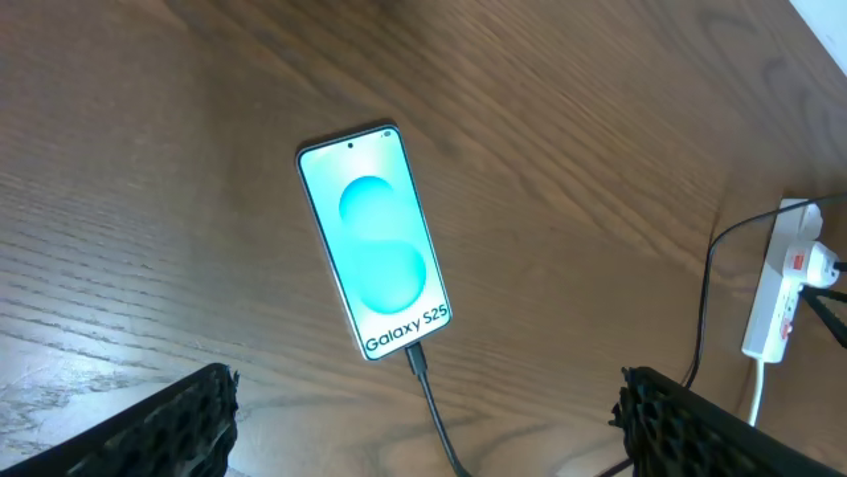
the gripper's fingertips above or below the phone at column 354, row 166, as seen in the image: Below.
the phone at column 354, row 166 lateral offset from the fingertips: Left by 4.5 centimeters.
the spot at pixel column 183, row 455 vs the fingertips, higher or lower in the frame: Lower.
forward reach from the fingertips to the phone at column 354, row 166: 18.9 centimeters.
